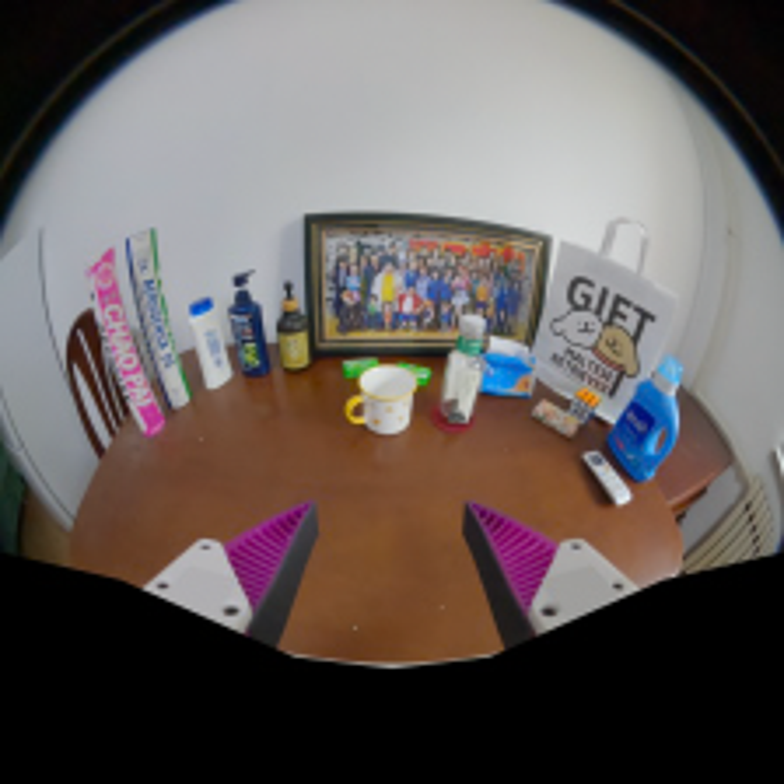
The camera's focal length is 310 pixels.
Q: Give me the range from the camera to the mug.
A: about 50.0 cm
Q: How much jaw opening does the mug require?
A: about 8.0 cm
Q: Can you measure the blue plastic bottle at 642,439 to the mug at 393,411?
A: about 47.8 cm
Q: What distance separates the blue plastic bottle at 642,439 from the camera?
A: about 42.4 cm
